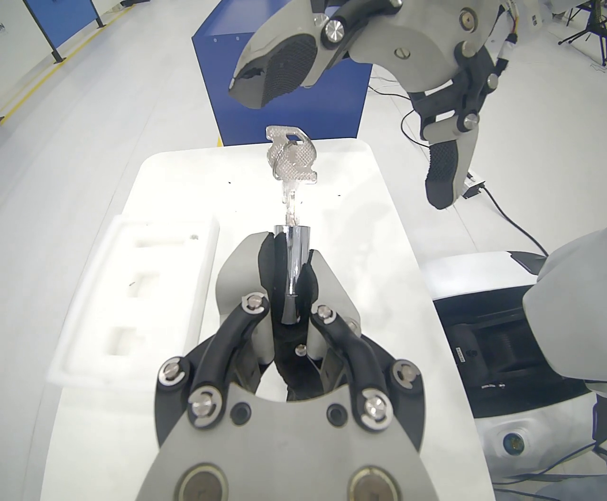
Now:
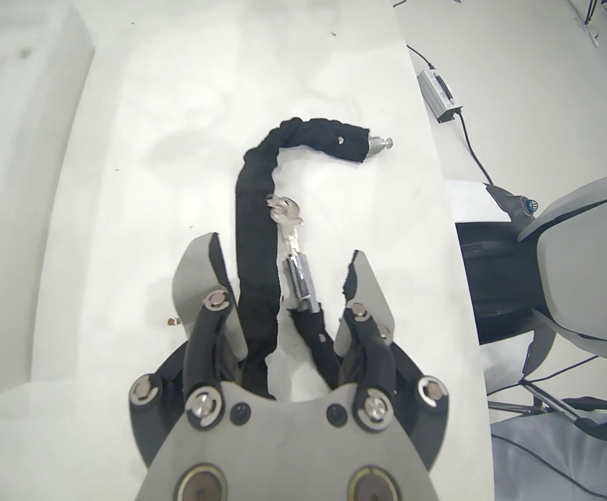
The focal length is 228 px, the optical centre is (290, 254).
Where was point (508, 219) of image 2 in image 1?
[535, 281]
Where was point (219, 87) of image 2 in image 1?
hidden
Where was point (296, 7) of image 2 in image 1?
[316, 183]
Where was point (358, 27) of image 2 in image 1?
[353, 186]
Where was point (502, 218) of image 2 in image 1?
[529, 281]
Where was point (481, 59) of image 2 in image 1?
[497, 135]
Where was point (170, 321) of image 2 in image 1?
hidden
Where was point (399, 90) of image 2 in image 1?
[382, 218]
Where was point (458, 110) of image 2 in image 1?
[481, 185]
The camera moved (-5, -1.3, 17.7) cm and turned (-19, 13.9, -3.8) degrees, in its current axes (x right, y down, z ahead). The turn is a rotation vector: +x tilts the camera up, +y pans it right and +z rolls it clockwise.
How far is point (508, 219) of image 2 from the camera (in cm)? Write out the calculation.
Match in image 1: (535, 281)
Lens distortion: too large to triangulate
Depth by eye ≈ 62.9 cm
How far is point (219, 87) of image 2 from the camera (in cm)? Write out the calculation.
Match in image 1: hidden, so can't triangulate
Depth by eye ≈ 22.0 cm
